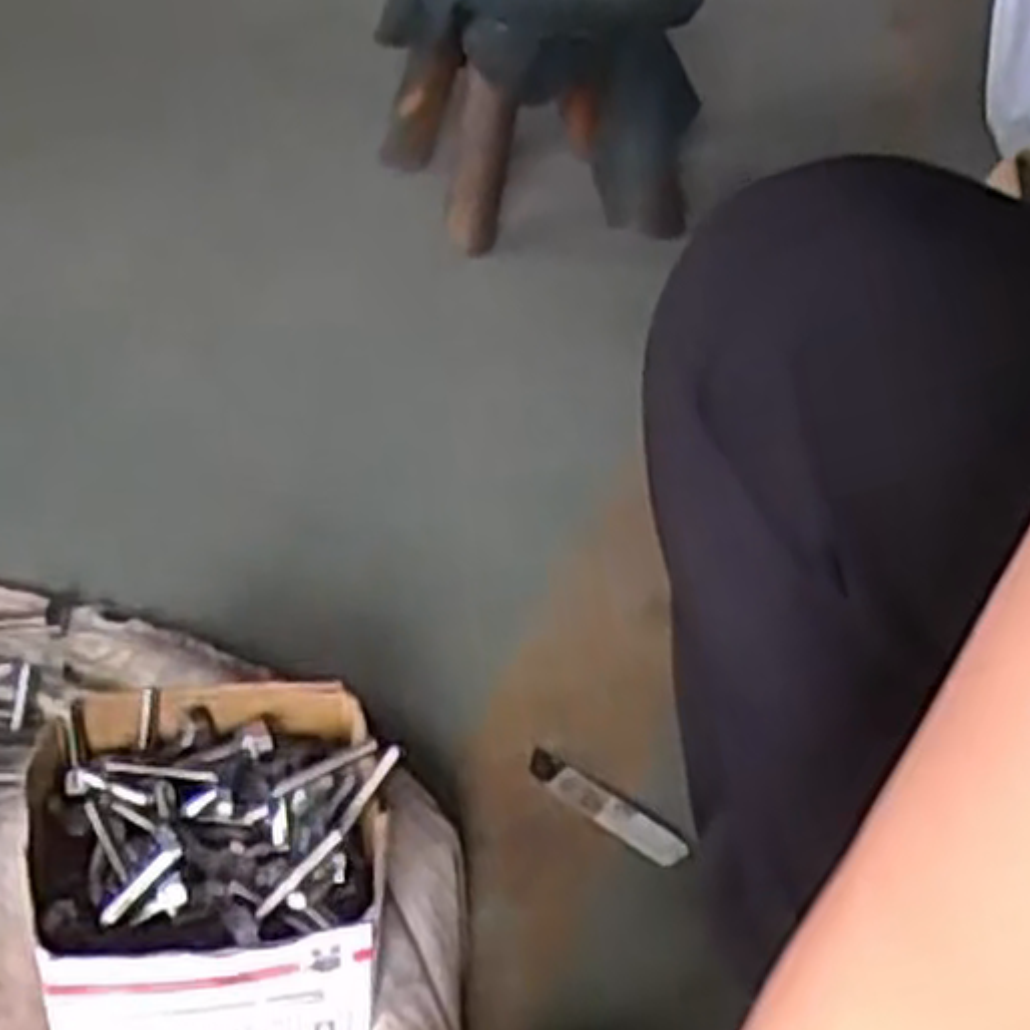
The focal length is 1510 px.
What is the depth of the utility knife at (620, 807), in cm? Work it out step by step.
Edges: (530, 756), (686, 860)
Actual span across the view ≈ 9.6 cm
Span in the image = √((686 − 530)² + (860 − 756)²) = 187 px
Depth = focal length × actual span ÷ span in the image = 1510 × 9.6 ÷ 187 = 77.5 cm
